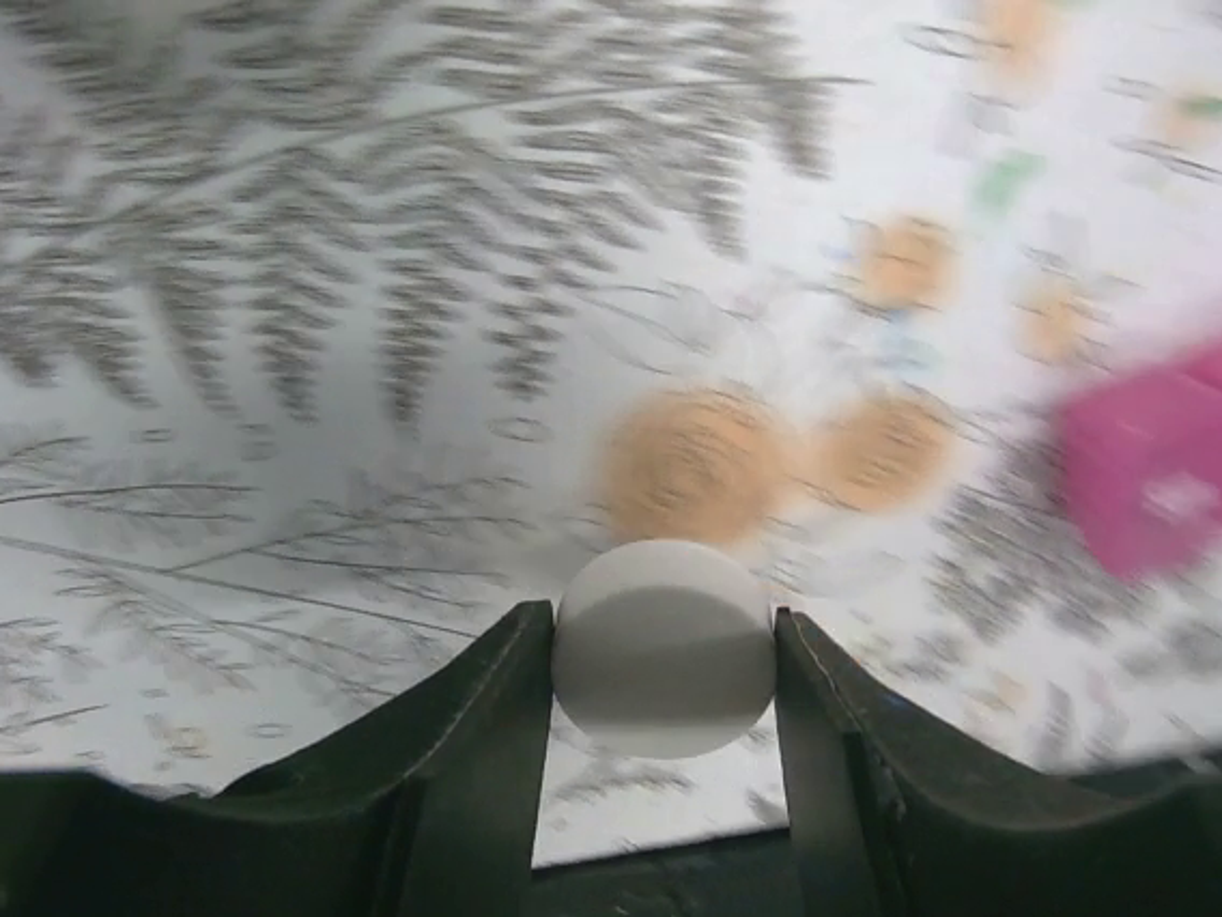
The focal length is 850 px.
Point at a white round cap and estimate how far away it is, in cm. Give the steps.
Location: (661, 668)
Endpoints: (553, 650), (773, 650)
Size in the image = 773 - 553 = 220 px
Real size ~ 3.6 cm
Depth = focal length * real size / size in the image = 850 * 3.6 / 220 = 13.9 cm
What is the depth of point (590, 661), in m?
0.137
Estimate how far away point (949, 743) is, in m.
0.086
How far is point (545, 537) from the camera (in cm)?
17.1
